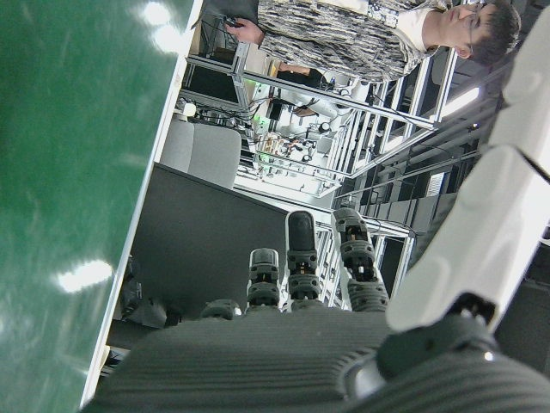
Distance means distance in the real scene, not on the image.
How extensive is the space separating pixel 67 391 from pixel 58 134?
188 millimetres

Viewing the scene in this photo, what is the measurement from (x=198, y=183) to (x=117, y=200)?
0.296 metres

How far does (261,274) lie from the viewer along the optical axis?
0.225 meters

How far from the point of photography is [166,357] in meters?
0.094

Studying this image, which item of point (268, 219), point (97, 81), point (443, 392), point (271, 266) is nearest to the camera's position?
point (443, 392)

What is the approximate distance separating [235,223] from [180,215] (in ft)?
0.269

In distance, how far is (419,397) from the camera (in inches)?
2.88

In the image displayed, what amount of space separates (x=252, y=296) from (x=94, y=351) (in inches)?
5.82

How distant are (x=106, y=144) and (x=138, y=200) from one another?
4.15 inches

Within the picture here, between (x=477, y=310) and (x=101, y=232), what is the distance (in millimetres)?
197

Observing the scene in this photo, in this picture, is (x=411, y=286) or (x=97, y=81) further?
(x=97, y=81)

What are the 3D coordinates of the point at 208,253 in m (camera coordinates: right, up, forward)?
(-0.098, -0.064, 0.579)

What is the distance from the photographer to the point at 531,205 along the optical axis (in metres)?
0.077

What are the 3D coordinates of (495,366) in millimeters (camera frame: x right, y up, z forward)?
(39, -28, 70)

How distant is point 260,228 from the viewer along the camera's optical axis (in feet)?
1.748

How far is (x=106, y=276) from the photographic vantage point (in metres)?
0.258

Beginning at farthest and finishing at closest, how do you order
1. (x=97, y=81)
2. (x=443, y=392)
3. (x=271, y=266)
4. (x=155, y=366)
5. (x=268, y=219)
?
(x=268, y=219), (x=271, y=266), (x=97, y=81), (x=155, y=366), (x=443, y=392)

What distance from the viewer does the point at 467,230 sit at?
0.078 metres

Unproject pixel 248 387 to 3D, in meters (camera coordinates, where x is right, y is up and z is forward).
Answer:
(-0.006, -0.037, 0.084)

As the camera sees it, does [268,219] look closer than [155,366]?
No

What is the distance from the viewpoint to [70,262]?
0.186 meters

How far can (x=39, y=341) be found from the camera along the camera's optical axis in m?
0.176
